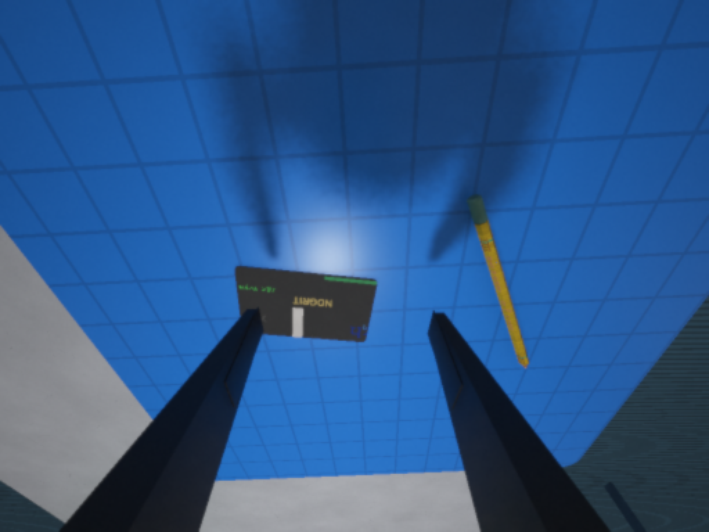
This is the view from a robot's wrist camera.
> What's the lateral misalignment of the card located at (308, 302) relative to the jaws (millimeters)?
Left 25 millimeters
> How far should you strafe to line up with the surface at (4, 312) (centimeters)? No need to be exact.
Left 22 centimeters
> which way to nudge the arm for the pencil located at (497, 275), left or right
Right
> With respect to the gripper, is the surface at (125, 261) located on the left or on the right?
Left
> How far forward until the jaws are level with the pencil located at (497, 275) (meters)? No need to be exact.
0.03 meters
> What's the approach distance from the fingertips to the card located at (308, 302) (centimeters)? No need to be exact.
4 centimeters
